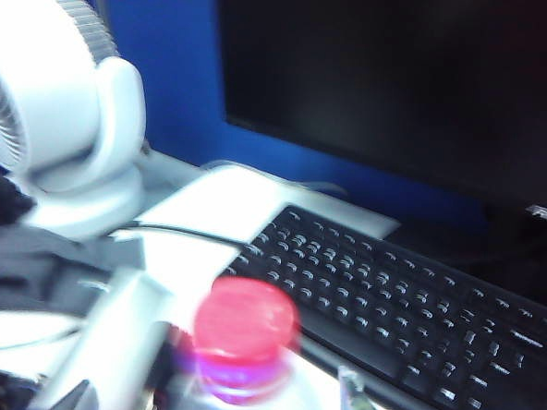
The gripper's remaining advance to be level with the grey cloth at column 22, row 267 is 25 cm.
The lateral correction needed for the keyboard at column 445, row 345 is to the right.
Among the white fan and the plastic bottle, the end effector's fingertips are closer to the plastic bottle.
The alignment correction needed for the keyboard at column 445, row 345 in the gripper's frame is 16 cm to the right and 19 cm down.
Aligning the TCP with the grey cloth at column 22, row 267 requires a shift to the left.
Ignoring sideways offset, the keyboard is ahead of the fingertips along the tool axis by 18 cm.
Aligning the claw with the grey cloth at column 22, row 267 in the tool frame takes 22 cm to the left and 17 cm down.
